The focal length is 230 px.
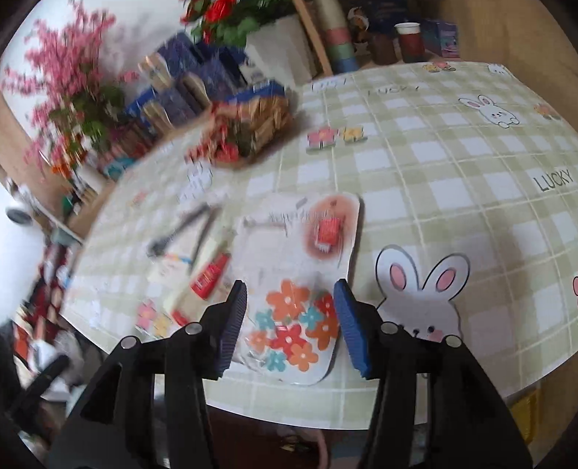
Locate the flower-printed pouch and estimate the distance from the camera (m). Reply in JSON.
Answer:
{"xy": [293, 325], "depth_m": 0.158}

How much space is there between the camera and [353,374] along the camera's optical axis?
12.2 centimetres

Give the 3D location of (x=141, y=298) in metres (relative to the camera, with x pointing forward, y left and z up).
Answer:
(0.241, 0.193, -0.085)

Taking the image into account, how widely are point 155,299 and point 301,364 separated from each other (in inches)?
7.56

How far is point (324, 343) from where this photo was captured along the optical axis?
142 mm

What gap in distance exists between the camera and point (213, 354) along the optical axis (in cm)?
7.0

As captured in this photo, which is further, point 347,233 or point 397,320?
point 347,233

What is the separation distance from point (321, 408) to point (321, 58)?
58.1cm

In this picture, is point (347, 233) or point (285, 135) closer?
point (347, 233)

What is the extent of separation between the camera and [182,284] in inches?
8.68

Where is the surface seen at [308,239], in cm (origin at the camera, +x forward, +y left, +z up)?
(19.5, -1.7, -0.4)

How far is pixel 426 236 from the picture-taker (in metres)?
0.15

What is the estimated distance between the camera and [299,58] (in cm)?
42.2

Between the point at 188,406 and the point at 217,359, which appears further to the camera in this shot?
the point at 217,359

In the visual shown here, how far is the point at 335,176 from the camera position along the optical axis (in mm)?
224

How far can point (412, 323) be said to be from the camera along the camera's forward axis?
125 mm

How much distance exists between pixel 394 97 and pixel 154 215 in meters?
0.44

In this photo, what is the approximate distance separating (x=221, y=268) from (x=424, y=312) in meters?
0.17
